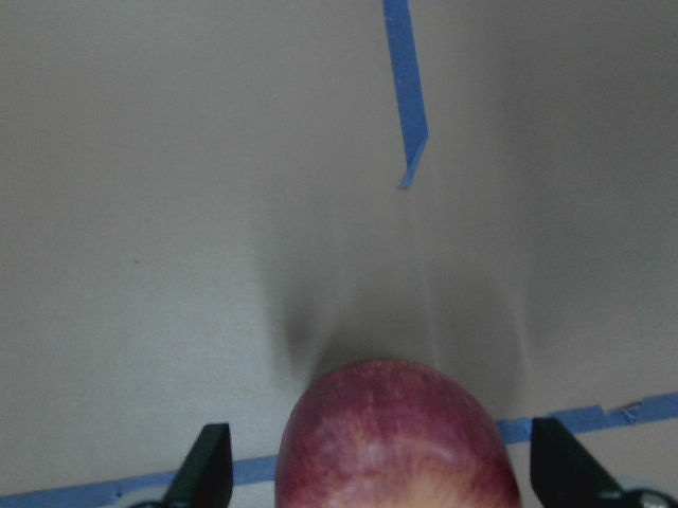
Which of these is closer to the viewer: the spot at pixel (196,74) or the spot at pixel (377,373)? The spot at pixel (377,373) sits closer.
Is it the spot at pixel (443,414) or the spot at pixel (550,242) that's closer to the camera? The spot at pixel (443,414), I think.
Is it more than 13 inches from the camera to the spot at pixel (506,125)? No
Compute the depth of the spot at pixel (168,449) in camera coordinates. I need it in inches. The depth is 7.6 inches.
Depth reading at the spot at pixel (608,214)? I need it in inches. About 7.3 inches from the camera.
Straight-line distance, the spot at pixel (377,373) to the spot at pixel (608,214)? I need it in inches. It comes to 4.3 inches.
